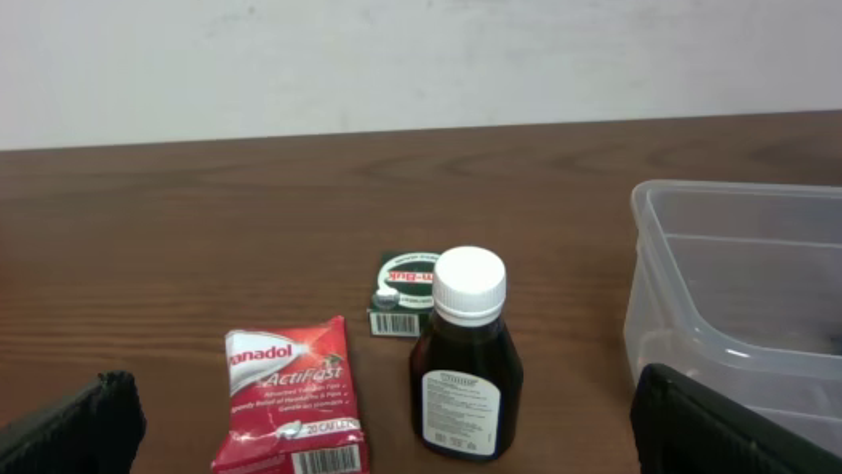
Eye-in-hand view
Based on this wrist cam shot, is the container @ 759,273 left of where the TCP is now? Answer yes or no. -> no
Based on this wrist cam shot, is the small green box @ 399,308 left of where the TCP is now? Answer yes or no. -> no
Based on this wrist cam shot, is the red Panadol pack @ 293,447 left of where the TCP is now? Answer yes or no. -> yes
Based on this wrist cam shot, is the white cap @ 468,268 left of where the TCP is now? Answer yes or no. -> no
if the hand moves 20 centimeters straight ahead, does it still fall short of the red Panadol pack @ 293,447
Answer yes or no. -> no
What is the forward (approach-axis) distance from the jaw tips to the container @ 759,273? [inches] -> About 7.6 inches.
